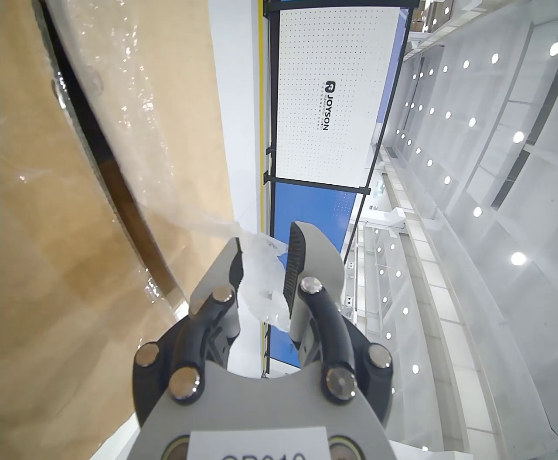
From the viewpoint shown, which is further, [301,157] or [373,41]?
[301,157]

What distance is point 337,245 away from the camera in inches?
104.57

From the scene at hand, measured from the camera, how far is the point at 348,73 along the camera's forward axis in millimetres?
1740

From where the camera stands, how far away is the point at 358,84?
1.761 metres

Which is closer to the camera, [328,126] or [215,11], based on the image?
[215,11]

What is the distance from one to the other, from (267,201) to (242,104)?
1.199 meters

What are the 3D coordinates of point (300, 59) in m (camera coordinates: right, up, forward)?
(0.246, 1.529, 1.799)

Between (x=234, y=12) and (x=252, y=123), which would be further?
(x=252, y=123)

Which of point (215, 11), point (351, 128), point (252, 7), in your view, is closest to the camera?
point (215, 11)

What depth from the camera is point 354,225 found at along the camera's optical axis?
2.461 meters

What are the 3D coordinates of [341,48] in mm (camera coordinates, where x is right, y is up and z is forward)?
(572, 1525, 1652)

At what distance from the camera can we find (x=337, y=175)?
2249 mm

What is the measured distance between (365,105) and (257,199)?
138.4cm

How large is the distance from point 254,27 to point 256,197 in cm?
146.8

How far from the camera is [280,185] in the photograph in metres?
2.518

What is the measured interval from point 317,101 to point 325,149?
450mm

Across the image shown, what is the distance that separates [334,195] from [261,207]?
0.854 meters

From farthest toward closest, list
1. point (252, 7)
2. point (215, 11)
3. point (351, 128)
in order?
point (351, 128) → point (252, 7) → point (215, 11)

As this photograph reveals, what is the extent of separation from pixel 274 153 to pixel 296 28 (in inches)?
43.68

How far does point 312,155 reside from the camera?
87.40 inches

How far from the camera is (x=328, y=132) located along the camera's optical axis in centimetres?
205.6

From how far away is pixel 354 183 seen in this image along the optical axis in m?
2.233

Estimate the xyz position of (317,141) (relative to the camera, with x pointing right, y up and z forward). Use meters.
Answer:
(0.456, 0.918, 2.130)
